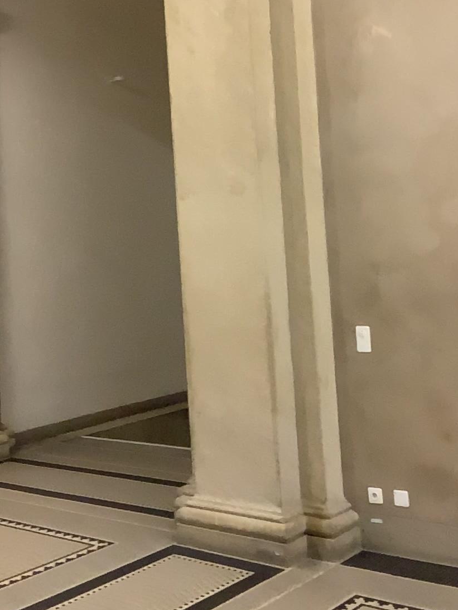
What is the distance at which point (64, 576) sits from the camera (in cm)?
479

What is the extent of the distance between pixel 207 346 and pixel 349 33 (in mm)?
1931

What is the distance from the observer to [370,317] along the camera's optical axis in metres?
4.96

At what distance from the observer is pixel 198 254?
492 cm

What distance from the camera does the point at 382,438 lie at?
498cm

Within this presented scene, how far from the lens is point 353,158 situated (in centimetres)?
491

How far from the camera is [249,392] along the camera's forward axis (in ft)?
16.6

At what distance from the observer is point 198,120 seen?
488cm

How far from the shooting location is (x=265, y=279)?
4.98m

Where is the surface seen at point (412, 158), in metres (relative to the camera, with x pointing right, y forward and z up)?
(0.98, 4.69, 0.78)

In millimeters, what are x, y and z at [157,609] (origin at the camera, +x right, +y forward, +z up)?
(-333, 4292, -1408)

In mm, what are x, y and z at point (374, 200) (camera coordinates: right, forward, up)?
(802, 4856, 577)

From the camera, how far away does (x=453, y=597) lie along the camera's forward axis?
4.27 m
